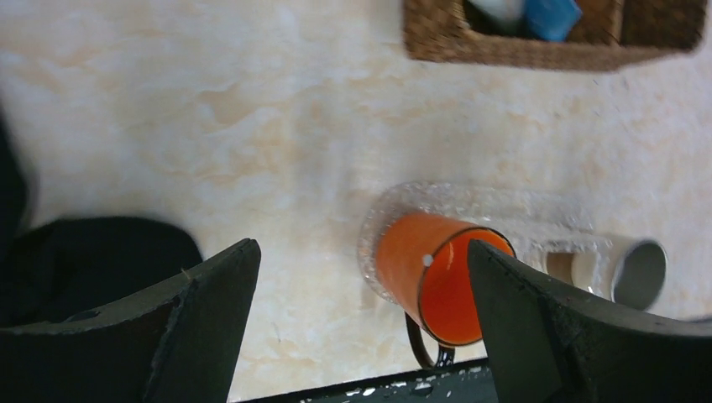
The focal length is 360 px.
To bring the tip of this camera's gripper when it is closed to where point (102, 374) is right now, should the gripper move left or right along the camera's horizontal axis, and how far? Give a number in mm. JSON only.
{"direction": "left", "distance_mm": 43}

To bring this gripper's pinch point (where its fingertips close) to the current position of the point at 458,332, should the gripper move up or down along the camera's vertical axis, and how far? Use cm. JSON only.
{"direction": "down", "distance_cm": 8.0}

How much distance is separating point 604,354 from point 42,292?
0.27 m

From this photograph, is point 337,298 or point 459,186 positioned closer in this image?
point 337,298

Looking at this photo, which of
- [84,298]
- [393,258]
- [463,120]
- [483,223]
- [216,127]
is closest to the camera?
[84,298]

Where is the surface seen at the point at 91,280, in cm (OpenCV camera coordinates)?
(-16.2, 4.7, 21.5)

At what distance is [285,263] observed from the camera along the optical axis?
30.0cm

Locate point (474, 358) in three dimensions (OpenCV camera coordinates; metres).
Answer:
(0.122, 0.169, 0.391)

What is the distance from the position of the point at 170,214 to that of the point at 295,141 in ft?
0.35

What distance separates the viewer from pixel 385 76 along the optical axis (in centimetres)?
30.7

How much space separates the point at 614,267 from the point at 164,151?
379mm

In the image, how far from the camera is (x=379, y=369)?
349 mm

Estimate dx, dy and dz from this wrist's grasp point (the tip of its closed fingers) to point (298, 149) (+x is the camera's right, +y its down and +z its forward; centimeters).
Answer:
(-5.1, -6.1, 14.1)

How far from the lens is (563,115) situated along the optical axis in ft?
1.26

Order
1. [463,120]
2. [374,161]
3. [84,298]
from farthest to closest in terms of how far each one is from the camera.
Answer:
[463,120] → [374,161] → [84,298]

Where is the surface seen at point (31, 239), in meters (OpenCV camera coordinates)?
(-0.201, 0.023, 0.218)

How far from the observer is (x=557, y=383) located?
81 mm

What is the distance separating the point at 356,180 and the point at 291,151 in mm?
60

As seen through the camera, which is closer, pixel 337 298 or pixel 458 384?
pixel 337 298

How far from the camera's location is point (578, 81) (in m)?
0.38

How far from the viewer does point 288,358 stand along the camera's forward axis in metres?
0.31

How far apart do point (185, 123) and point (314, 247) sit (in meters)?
0.14

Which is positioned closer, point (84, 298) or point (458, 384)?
point (84, 298)

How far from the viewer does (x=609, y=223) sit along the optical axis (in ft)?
1.43

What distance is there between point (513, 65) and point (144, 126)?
31.1 centimetres

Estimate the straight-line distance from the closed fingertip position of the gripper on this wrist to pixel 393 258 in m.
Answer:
0.15

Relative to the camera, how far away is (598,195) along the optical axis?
421 millimetres
